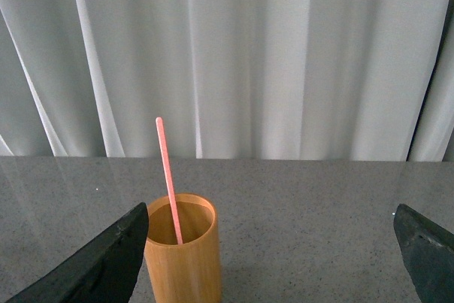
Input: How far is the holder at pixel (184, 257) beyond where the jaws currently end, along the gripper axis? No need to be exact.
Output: 12 centimetres
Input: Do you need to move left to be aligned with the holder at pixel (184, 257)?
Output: Yes
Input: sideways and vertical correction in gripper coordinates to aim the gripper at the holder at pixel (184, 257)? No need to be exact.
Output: 6 centimetres left, 17 centimetres down
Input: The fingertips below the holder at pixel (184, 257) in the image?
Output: No
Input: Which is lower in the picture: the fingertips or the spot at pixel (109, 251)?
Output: The spot at pixel (109, 251)
